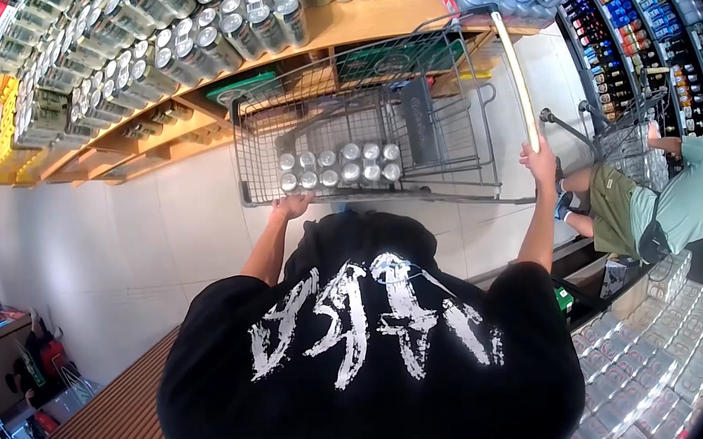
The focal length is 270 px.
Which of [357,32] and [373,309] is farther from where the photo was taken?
[357,32]

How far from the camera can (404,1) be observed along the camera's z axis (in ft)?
1.949

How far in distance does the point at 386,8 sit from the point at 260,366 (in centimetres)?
84.5

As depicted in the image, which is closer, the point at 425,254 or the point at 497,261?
the point at 425,254

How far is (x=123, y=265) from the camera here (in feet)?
4.661

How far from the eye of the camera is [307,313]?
33.1 centimetres

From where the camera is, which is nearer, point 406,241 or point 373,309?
point 373,309

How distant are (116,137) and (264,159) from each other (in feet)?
2.286

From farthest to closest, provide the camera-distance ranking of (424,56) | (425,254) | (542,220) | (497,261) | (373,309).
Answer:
(497,261)
(424,56)
(425,254)
(542,220)
(373,309)

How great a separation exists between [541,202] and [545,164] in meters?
0.082

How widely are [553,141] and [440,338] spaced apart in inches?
63.95

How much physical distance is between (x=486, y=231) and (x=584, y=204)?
84.6 cm

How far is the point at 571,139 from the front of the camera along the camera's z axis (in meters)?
1.242

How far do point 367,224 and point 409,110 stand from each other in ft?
1.387

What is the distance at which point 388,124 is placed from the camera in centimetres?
98.7

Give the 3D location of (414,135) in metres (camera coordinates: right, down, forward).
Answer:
(0.201, -0.264, 0.827)

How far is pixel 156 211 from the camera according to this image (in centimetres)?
133.5

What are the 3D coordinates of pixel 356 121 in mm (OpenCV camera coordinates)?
(22, -371, 995)

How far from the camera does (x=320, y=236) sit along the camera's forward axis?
0.582 metres

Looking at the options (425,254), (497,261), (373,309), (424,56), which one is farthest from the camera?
(497,261)

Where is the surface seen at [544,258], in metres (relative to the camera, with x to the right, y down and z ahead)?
(0.353, 0.076, 0.408)

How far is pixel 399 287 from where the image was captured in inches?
14.26

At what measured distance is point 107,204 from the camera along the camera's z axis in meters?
1.305
